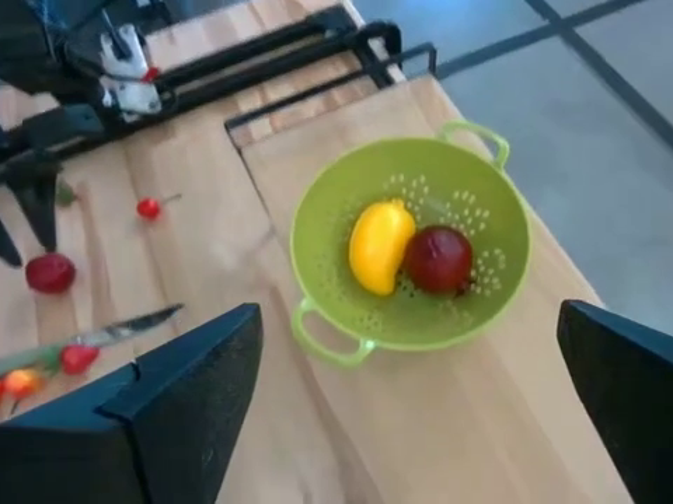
In the real world, the longest dimension of the yellow fruit at (386, 223) is about 0.066 m.
Measured point to point, the red fruit at (49, 268) and the green colander at (454, 188) are 0.454 m apart.
The yellow fruit at (386, 223) is roughly 0.040 m across.
The real-world width of the green colander at (454, 188) is close to 0.150 m.
